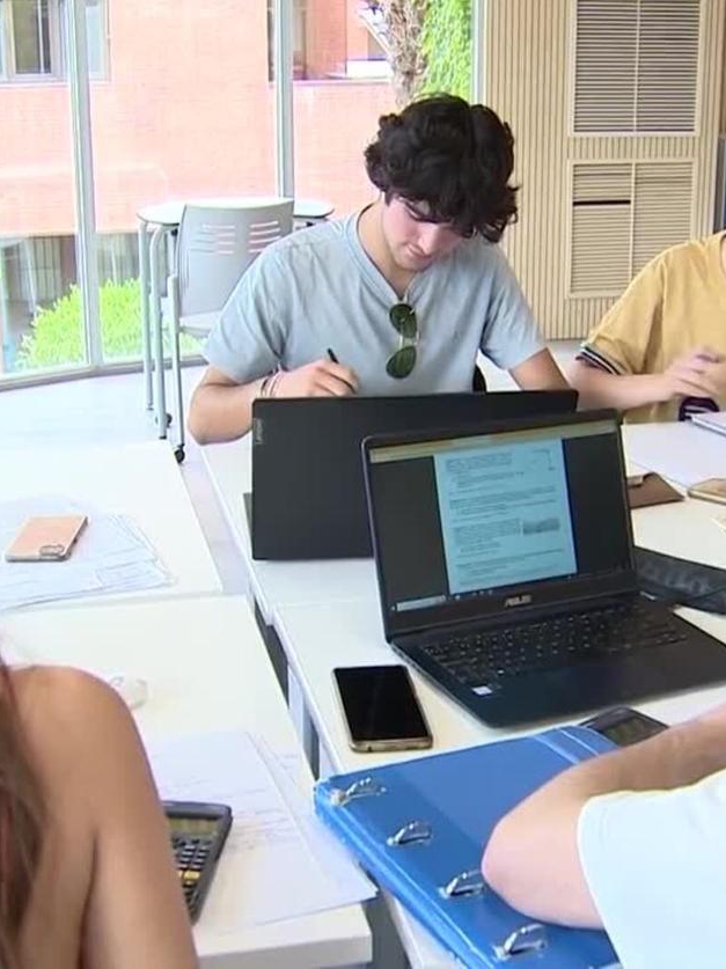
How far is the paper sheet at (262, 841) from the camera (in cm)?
140.0
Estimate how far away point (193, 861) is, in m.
1.369
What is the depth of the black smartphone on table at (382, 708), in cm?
161.7
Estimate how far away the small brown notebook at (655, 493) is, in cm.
243.4
